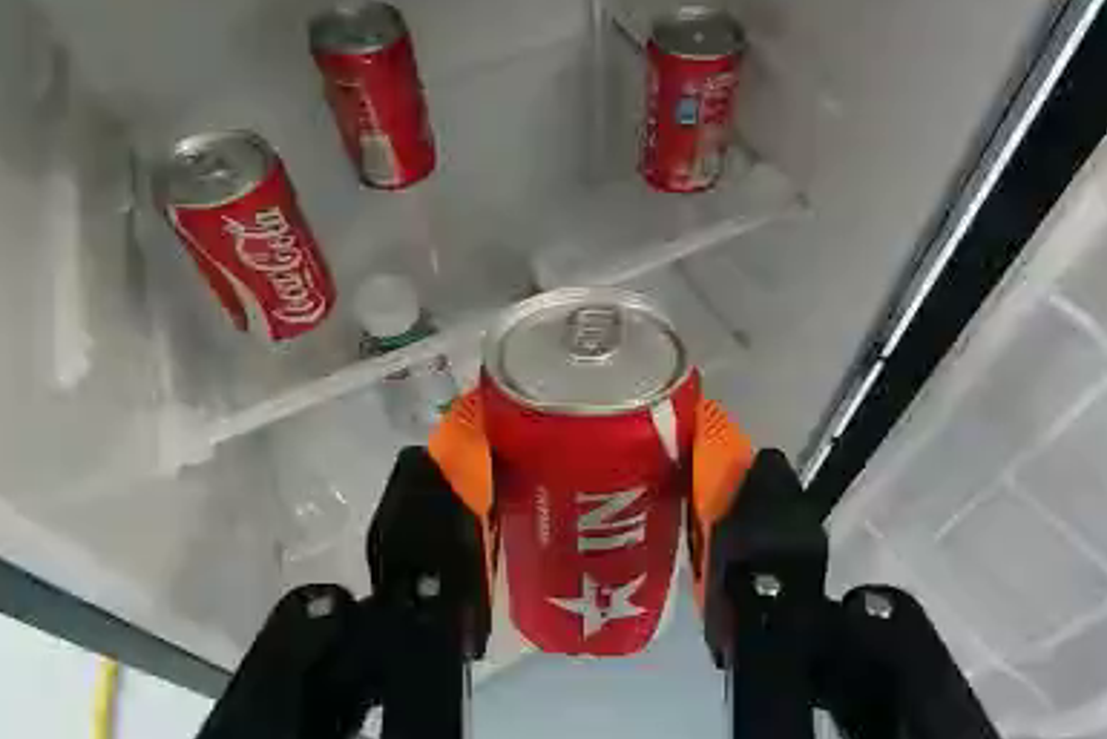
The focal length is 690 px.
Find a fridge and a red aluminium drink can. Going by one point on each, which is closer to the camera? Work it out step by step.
Fridge: pixel (1079, 257), depth ≈ 24.6 cm
Red aluminium drink can: pixel (225, 185), depth ≈ 30.6 cm
Comparison: 24.6 < 30.6
Answer: fridge
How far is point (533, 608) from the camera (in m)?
0.193
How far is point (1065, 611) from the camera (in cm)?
33.4
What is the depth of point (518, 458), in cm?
16.2
